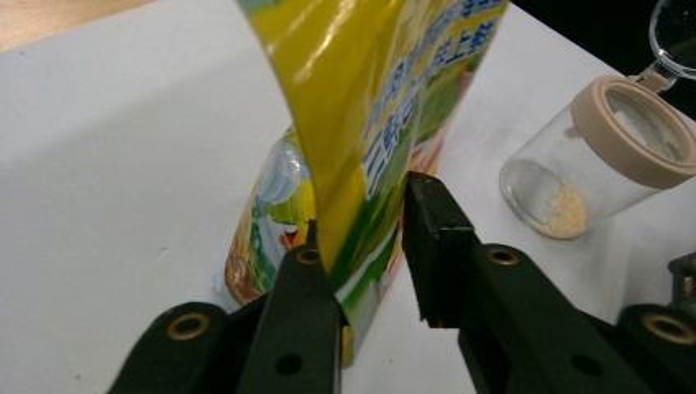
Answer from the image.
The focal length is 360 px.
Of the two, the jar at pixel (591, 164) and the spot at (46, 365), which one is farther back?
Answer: the jar at pixel (591, 164)
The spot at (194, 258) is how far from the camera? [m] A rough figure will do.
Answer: 0.18m
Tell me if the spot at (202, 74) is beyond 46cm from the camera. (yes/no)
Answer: no
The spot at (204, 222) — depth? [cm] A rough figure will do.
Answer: 20cm
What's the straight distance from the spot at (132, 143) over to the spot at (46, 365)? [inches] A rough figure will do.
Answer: 5in
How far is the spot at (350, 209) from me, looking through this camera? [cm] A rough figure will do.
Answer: 6cm
